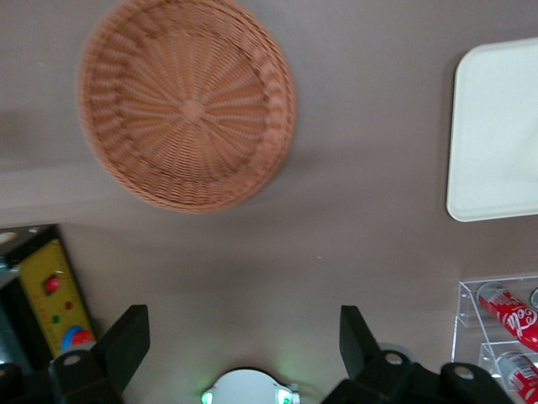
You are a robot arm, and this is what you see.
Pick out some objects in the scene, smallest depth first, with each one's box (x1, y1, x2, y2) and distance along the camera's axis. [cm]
red soda bottle: [477, 282, 538, 352]; 46.6 cm
round wicker basket: [79, 0, 296, 213]; 48.1 cm
black yellow control box: [0, 225, 95, 372]; 51.2 cm
white plastic tray: [447, 39, 538, 221]; 51.3 cm
clear acrylic rack: [451, 276, 538, 403]; 62.4 cm

